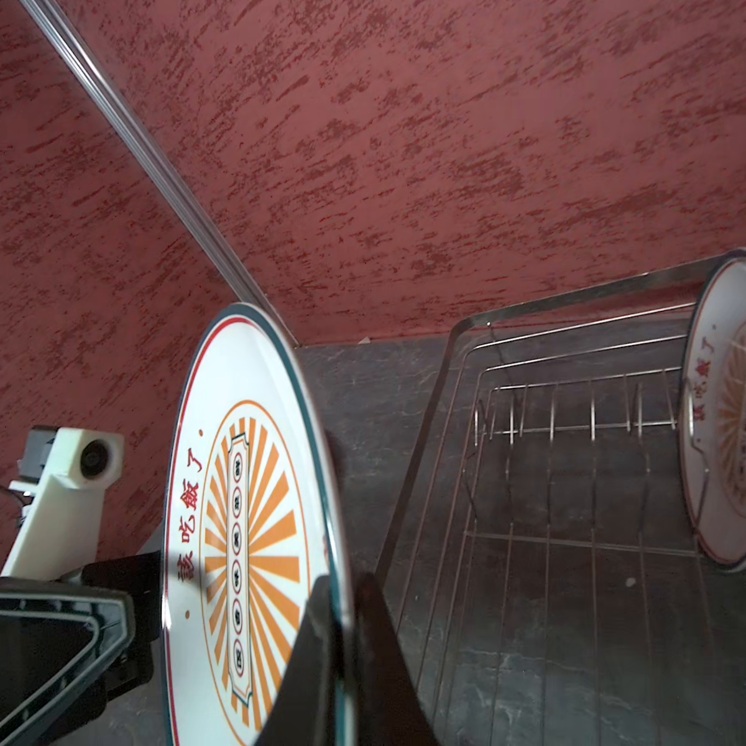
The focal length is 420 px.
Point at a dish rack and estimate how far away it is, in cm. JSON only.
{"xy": [575, 630], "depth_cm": 30.5}
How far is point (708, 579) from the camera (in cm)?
28.6
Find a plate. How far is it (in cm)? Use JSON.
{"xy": [741, 374], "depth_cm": 26.3}
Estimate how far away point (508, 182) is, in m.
0.470
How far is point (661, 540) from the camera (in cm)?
31.6
